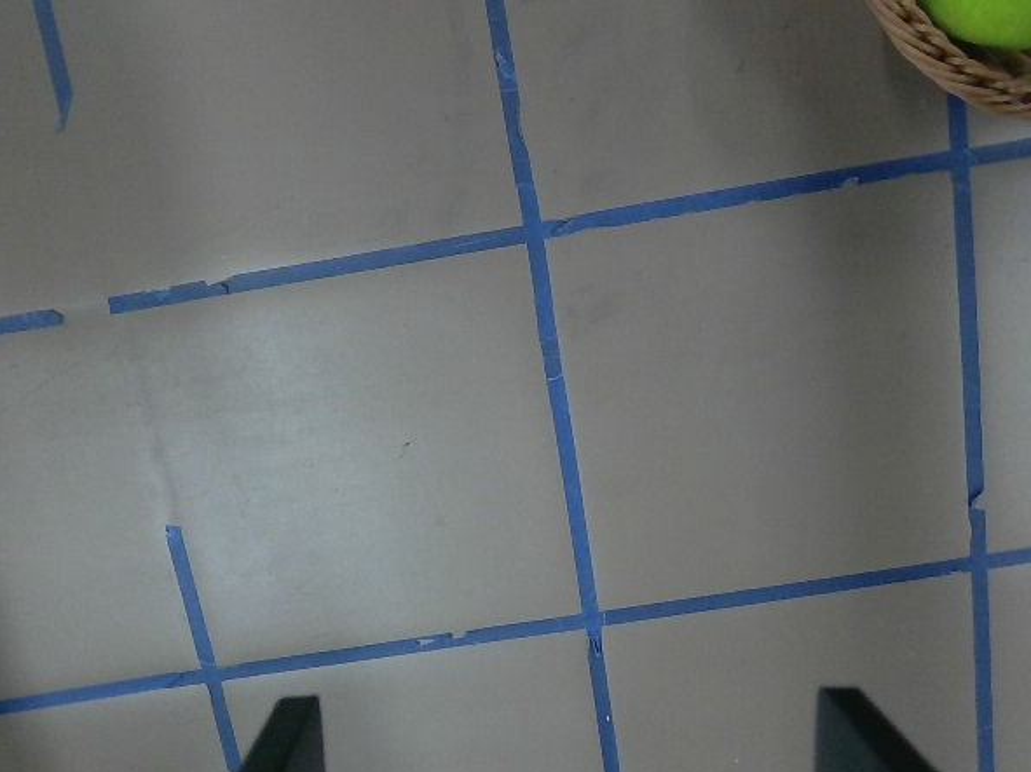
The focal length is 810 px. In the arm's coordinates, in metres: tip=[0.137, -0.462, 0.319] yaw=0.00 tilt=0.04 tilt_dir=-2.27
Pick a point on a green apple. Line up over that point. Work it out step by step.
Green apple: pixel (1007, 27)
Going straight down, the gripper lands at: (540, 437)
Error right in the image ≈ 0.215 m
Error up in the image ≈ 0.198 m
Image right, in the arm's axes = (cos(yaw), sin(yaw)) = (cos(0.00), sin(0.00)) = (1.000, 0.000)
Image up, in the arm's axes = (-sin(yaw), cos(yaw)) = (0.000, 1.000)
Move = error right * image right + error up * image up = 0.215 * (1.000, 0.000) + 0.198 * (0.000, 1.000) = (0.215, 0.198) m
New position = tip + move = (0.137, -0.462) + (0.215, 0.198) = (0.352, -0.264) m
Length of the move = sqrt(0.215^2 + 0.198^2) = 0.292 m
Lined up before moving (within 0.02 m)? 0.292 >= 0.02, so no
